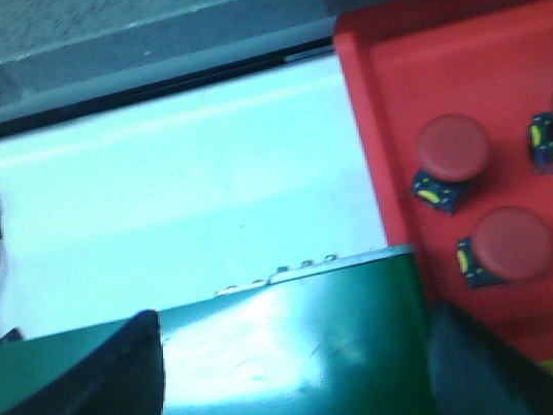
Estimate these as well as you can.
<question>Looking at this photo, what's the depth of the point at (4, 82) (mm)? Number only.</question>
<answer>341</answer>
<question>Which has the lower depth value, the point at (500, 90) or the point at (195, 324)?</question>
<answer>point at (195, 324)</answer>
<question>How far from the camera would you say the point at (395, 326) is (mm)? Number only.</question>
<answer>257</answer>
